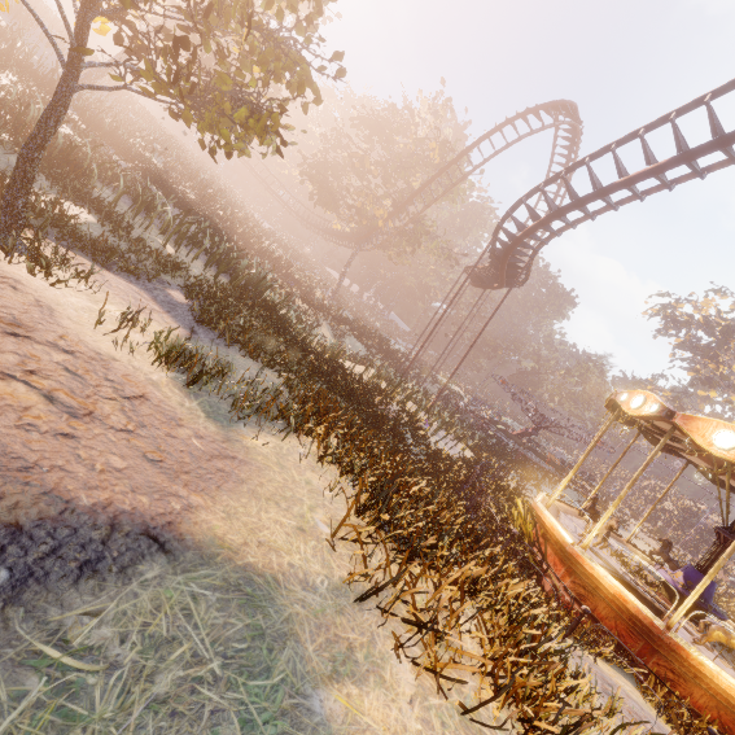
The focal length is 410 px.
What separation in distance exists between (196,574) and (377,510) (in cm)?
243

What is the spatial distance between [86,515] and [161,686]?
118cm

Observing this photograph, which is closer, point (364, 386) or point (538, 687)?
point (538, 687)

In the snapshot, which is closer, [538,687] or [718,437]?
[538,687]

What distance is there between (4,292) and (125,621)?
4.33m

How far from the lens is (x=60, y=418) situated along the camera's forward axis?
335cm

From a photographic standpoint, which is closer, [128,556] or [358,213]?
[128,556]

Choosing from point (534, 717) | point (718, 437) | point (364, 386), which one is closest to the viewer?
point (534, 717)

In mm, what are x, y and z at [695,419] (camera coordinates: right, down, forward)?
(6556, 1029, 8278)

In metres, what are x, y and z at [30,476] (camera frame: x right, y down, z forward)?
(-2.17, 0.70, 2.69)

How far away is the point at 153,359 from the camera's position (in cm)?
538

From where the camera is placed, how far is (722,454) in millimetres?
7740

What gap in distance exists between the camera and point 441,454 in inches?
604

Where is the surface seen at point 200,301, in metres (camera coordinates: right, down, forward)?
(-3.66, -1.46, 9.08)

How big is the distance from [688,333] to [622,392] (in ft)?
164

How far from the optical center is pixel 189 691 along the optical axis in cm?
210

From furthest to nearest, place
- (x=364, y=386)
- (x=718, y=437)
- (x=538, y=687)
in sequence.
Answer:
(x=364, y=386) > (x=718, y=437) > (x=538, y=687)

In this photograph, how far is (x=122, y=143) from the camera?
68.6 ft

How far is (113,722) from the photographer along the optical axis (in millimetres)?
1810

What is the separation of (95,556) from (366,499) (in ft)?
9.54

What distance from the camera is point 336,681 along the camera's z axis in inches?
104

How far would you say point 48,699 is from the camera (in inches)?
69.1

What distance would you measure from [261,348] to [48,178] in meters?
6.10
